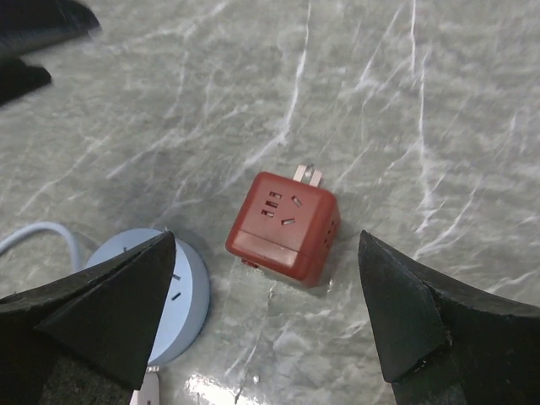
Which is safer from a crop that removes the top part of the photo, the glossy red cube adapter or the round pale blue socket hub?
the round pale blue socket hub
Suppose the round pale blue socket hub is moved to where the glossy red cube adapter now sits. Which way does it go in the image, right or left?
right
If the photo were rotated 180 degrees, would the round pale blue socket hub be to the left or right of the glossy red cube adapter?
right
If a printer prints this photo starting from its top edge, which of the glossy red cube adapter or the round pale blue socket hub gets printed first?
the glossy red cube adapter
